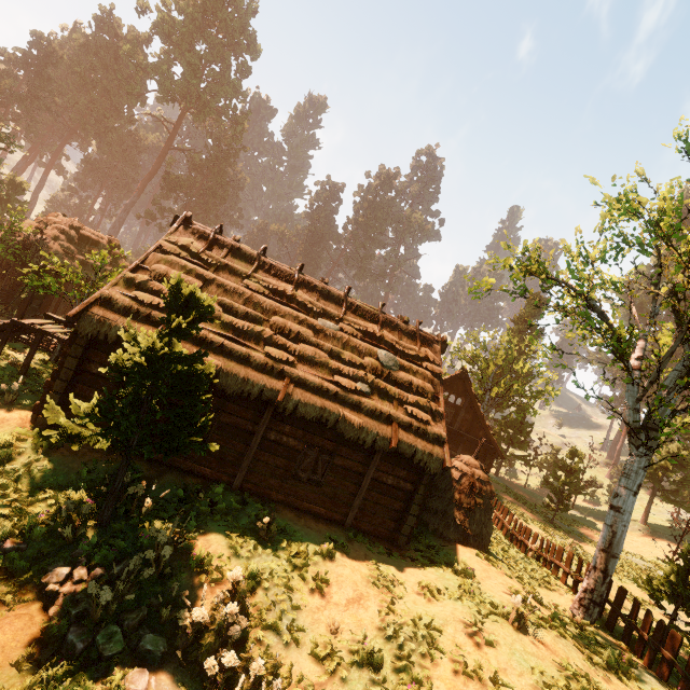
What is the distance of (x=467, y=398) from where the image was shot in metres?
25.6

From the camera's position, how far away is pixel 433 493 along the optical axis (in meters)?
13.7

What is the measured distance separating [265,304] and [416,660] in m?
10.8

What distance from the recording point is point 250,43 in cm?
5491

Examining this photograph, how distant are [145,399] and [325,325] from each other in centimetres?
686

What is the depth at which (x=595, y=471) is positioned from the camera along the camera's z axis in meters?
59.9

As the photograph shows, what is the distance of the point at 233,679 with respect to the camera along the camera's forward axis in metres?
6.12

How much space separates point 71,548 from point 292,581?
5.07m

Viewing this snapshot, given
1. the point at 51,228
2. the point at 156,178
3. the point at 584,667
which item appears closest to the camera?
the point at 584,667

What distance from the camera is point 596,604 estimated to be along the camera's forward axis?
10844 millimetres

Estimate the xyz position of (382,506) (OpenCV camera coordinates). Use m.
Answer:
(1.30, 5.64, 12.08)

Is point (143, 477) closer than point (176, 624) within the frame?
No

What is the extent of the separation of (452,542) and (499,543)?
495 cm

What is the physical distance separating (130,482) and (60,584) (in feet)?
9.47

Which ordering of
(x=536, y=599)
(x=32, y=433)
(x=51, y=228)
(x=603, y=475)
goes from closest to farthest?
(x=32, y=433)
(x=536, y=599)
(x=51, y=228)
(x=603, y=475)

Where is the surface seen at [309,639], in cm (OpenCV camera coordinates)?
(-75, 633, 741)

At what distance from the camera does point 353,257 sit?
7281 centimetres

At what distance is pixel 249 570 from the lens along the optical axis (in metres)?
8.23

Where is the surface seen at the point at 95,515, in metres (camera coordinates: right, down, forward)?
(-6.14, 4.20, 8.48)

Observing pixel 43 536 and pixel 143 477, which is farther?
pixel 143 477

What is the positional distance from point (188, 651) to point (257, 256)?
40.1ft

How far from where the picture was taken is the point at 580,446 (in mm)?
72938

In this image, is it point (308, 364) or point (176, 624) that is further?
point (308, 364)
